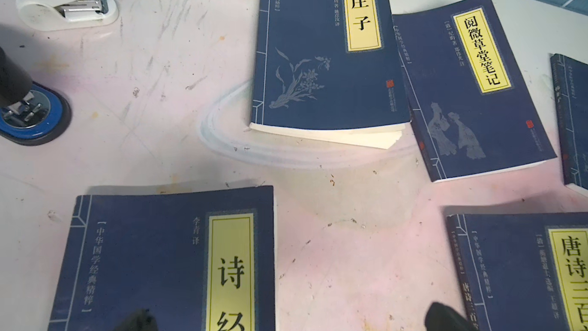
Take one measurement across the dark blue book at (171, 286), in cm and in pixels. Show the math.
Real size: about 12.7 cm
Endpoints: (57, 286), (274, 286)
Size in the image = 274 - 57 = 217 px
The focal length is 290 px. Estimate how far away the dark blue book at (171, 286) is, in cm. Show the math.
Distance = focal length * real size / size in the image = 290 * 12.7 / 217 = 17.0 cm
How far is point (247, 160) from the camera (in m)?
0.231
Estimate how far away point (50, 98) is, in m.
0.205
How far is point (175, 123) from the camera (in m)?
0.228
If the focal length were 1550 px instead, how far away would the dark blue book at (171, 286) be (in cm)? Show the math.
Distance = focal length * real size / size in the image = 1550 * 12.7 / 217 = 90.7 cm
